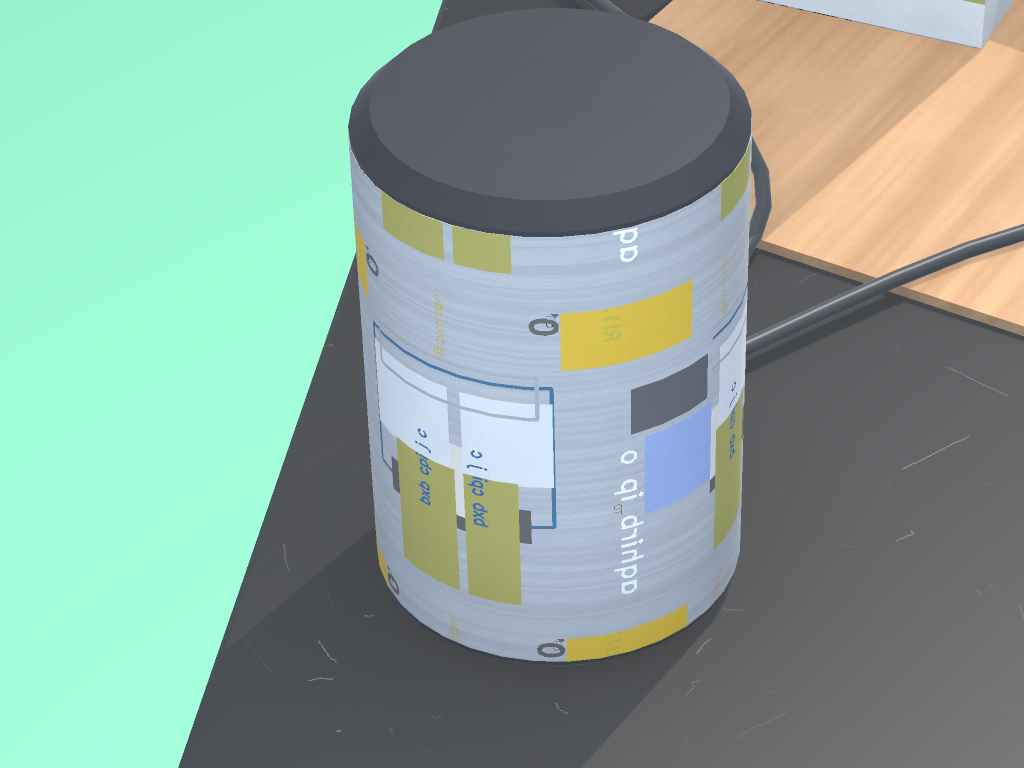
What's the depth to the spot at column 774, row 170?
28.0 inches

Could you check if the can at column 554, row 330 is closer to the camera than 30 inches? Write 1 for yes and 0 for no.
1

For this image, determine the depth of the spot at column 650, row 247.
20.4 inches

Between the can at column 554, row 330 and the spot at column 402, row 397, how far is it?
1.6 inches

